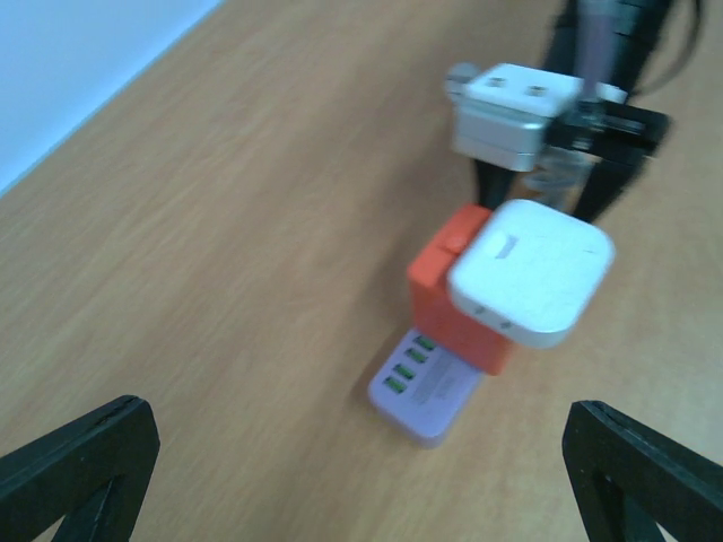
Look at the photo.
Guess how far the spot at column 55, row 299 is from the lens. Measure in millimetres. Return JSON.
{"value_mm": 371}
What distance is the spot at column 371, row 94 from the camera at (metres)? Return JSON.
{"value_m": 0.449}
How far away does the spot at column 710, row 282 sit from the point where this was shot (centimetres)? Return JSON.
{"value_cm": 29.0}
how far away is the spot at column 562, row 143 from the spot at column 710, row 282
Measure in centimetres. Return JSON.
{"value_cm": 17.9}
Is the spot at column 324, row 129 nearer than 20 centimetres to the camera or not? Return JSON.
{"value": false}
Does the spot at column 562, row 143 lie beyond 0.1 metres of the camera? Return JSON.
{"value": true}
